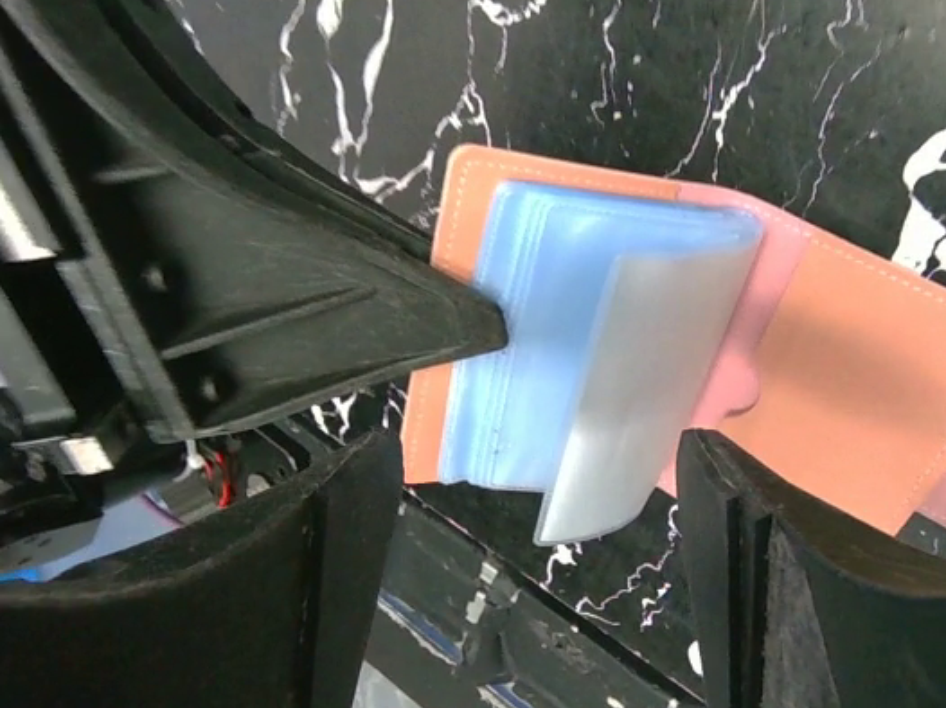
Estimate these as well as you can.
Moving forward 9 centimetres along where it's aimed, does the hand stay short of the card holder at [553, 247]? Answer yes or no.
No

